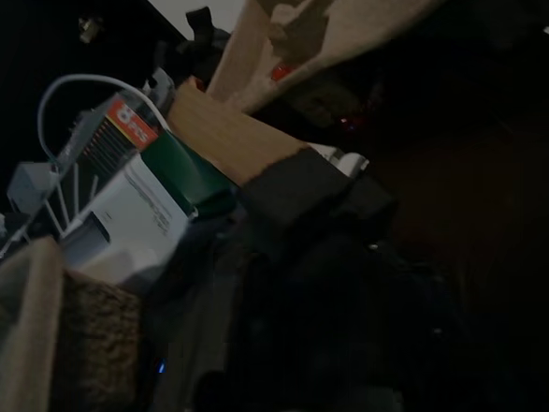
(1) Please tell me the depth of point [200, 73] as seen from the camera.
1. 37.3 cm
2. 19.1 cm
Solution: 1
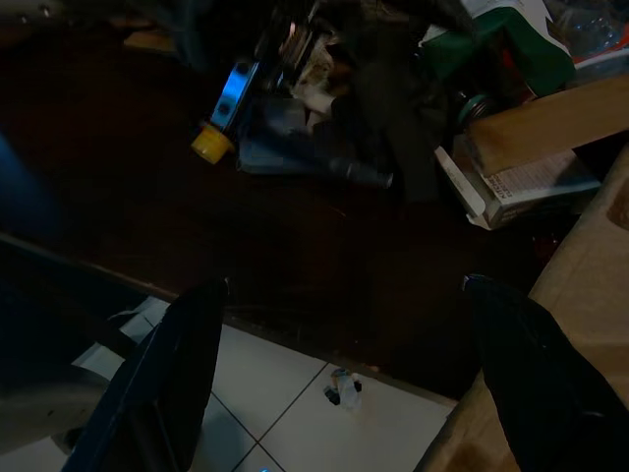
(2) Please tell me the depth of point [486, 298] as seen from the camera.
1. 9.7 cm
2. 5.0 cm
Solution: 1
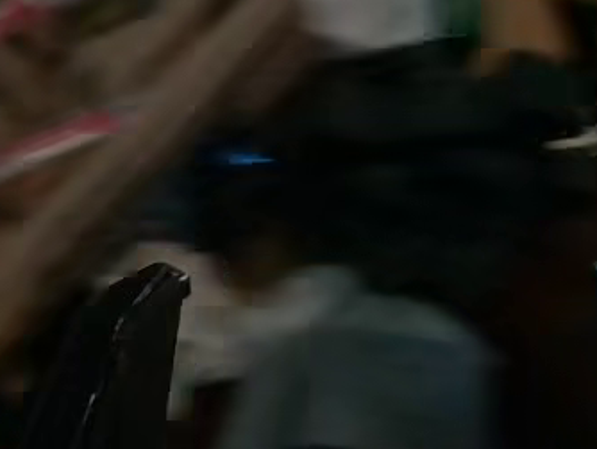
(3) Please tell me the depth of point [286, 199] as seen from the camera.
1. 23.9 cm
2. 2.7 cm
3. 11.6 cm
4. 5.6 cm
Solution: 1
